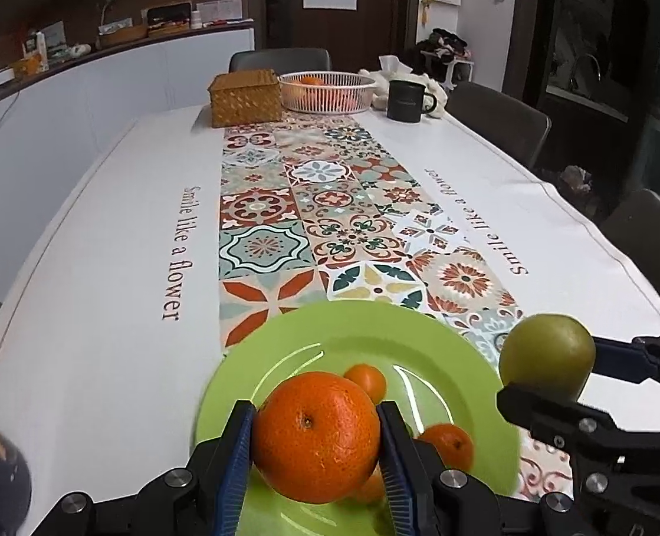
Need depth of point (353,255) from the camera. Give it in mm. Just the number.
382
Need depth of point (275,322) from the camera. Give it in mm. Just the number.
279
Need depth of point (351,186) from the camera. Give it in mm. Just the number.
513
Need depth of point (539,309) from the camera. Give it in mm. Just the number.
335
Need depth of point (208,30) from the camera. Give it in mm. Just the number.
1427
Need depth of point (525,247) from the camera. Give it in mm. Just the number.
422
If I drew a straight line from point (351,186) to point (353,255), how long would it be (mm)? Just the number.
167
